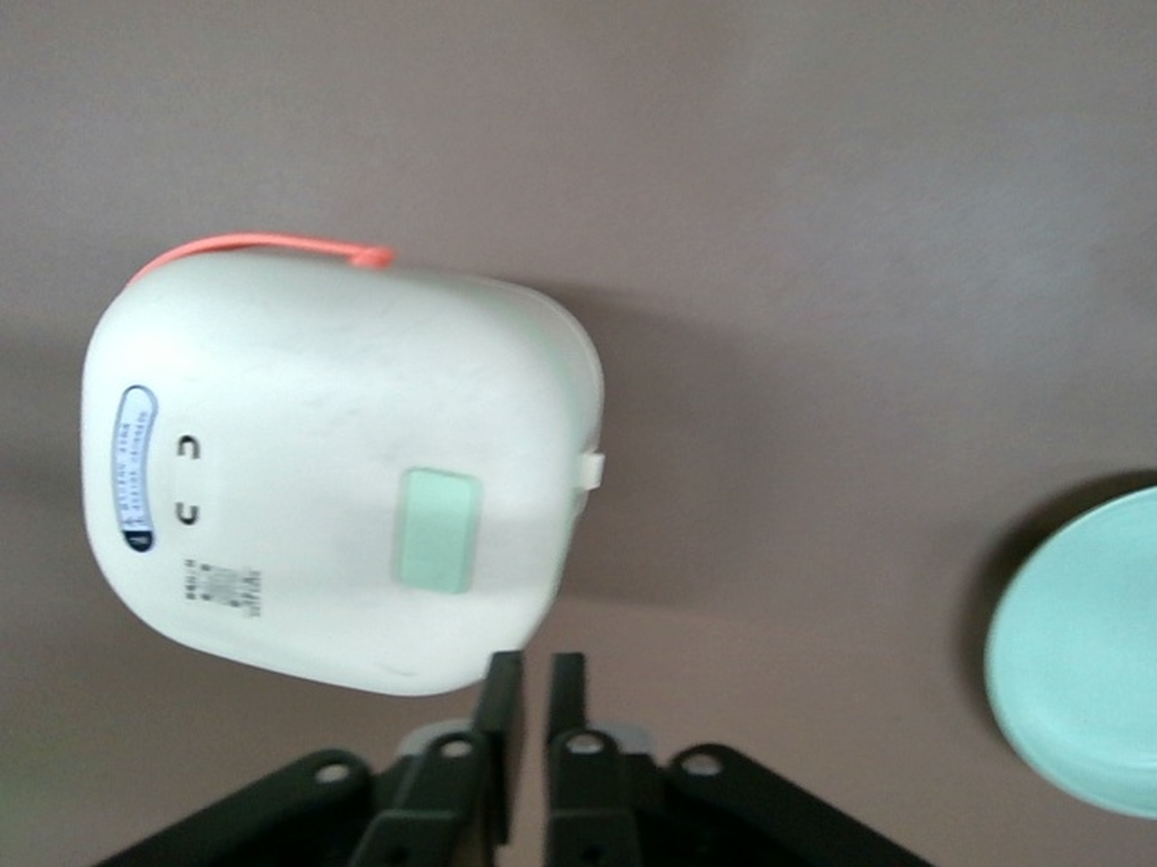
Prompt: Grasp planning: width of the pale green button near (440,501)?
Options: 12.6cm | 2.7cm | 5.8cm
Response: 2.7cm

